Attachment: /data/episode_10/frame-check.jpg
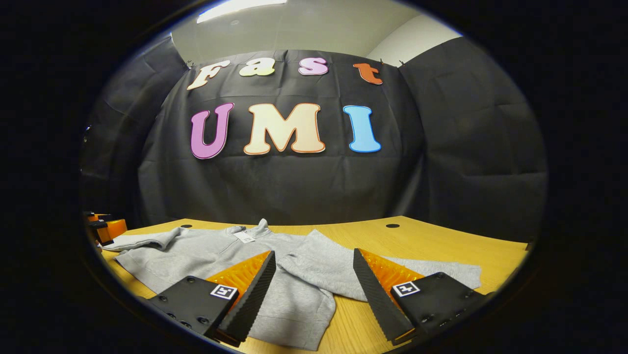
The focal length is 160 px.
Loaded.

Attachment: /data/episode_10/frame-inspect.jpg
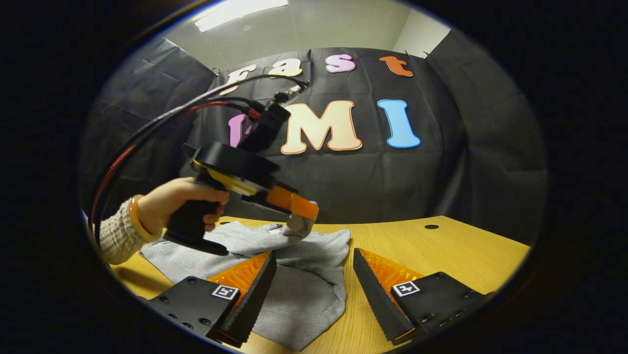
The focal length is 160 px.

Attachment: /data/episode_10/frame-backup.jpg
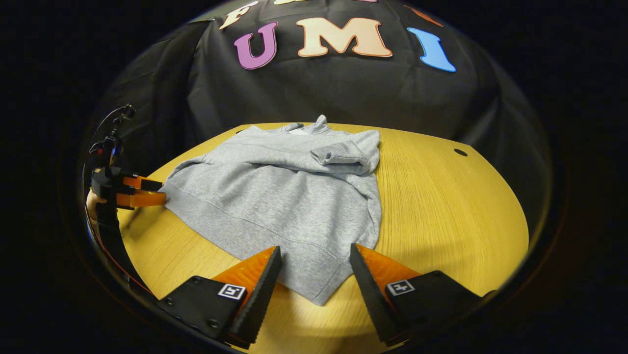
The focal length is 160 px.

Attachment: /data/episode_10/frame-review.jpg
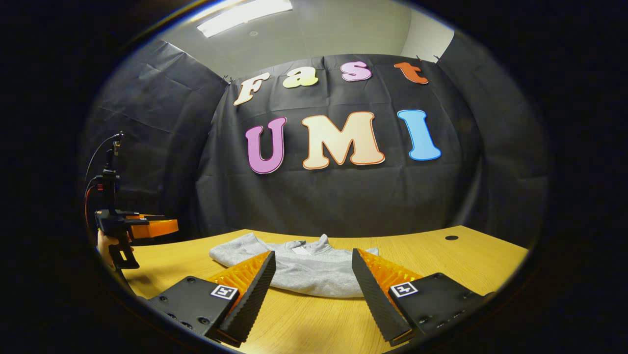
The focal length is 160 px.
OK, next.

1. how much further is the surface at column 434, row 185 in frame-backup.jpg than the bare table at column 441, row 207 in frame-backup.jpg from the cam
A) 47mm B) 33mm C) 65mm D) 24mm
A)
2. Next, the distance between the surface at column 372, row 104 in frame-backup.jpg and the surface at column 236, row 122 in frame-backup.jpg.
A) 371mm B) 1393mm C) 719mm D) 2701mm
C)
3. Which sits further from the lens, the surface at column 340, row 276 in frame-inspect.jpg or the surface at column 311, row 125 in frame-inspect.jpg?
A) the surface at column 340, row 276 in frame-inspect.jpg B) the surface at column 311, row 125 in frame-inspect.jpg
B)
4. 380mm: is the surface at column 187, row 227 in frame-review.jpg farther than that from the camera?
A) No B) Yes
B)
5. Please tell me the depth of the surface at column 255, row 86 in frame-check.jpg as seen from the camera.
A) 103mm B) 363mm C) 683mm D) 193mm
C)
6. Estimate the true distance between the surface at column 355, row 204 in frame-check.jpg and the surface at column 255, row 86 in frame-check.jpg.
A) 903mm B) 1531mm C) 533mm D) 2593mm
A)
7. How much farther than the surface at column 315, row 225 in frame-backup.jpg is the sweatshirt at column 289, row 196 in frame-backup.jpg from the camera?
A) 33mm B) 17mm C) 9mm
A)
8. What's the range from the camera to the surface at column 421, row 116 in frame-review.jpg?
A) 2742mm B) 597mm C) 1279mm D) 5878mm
B)
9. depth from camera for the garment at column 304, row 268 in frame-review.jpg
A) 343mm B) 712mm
A)
